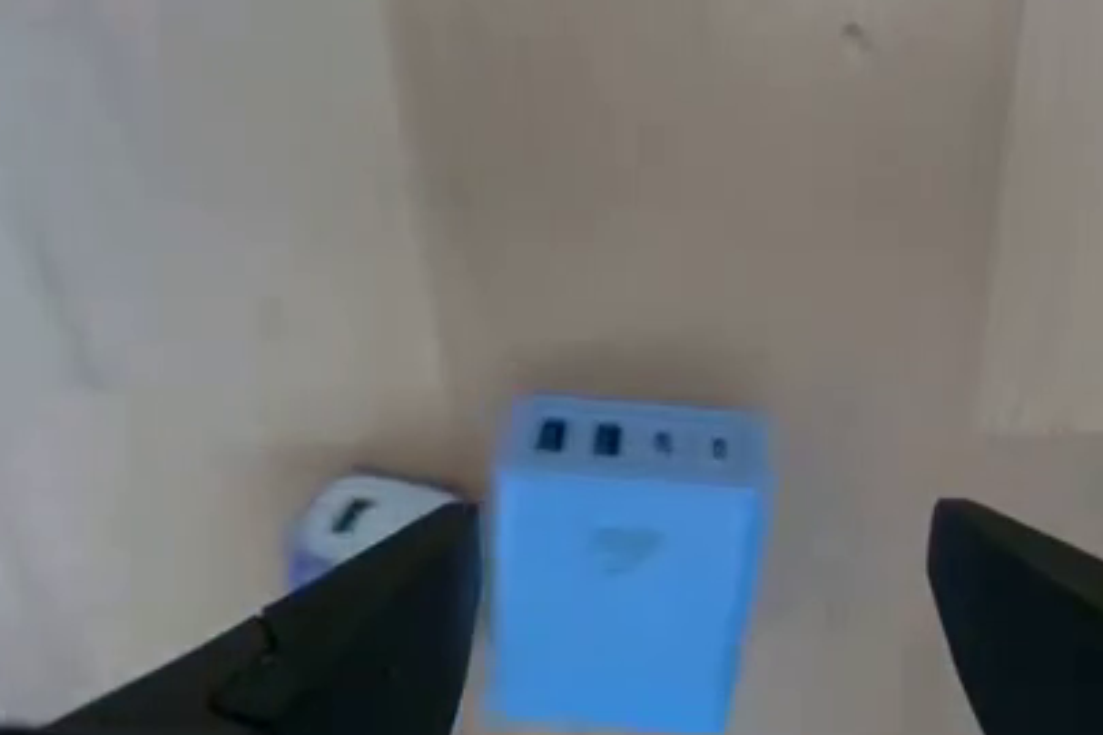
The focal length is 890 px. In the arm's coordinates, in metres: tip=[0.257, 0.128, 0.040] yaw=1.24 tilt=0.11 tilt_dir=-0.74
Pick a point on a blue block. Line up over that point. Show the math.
Blue block: at (633, 480)
Going straight down, the gripper lands at: (707, 362)
Offset right in the image ≈ -0.012 m
Offset up in the image ≈ -0.008 m
Image right, in the arm's axes = (cos(yaw), sin(yaw)) = (cos(1.24), sin(1.24)) = (0.325, 0.946)
Image up, in the arm's axes = (-sin(yaw), cos(yaw)) = (-0.946, 0.325)
Move = offset right × image right + offset up × image up = -0.012 × (0.325, 0.946) + (-0.008) × (-0.946, 0.325) = (0.004, -0.014) m
Target = tip + move = (0.257, 0.128) + (0.004, -0.014) = (0.261, 0.114) m
Length of the move = √(0.004² + (-0.014)²) = 0.015 m
Lined up before the move (within 0.02 m)? 0.015 < 0.02, so yes
